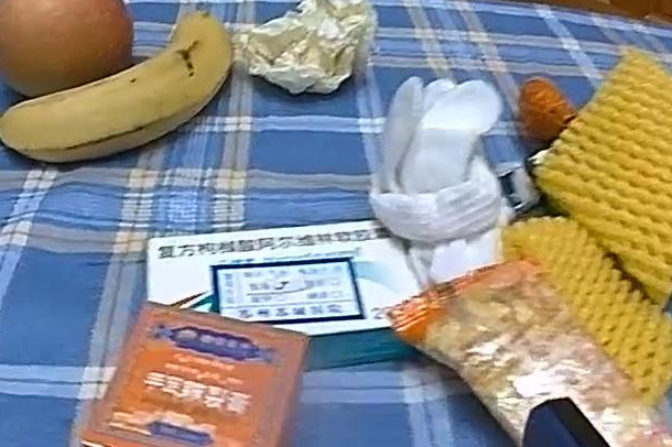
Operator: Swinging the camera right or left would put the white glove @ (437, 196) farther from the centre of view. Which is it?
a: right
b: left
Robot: b
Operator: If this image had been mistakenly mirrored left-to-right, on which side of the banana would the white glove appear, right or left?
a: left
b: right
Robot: a
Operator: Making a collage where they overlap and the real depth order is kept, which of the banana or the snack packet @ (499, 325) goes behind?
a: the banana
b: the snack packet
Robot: a
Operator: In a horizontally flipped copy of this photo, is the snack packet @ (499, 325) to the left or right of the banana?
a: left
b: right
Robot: a
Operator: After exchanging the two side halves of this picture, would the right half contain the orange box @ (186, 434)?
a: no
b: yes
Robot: b
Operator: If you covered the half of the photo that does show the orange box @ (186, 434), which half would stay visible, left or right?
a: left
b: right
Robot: b
